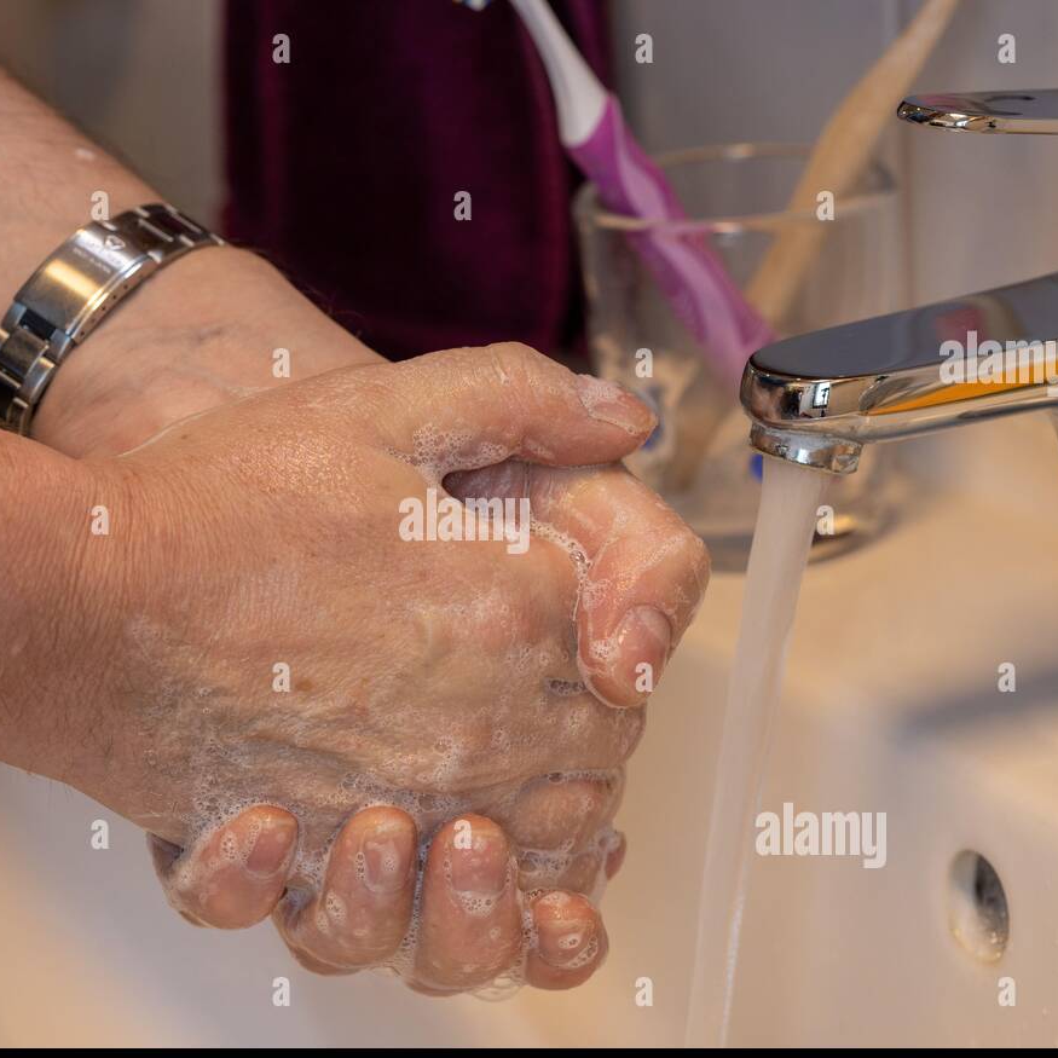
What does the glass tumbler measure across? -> ~6.9 centimeters
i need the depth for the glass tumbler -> ~56.3 centimeters
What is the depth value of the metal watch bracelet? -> ~49.5 centimeters
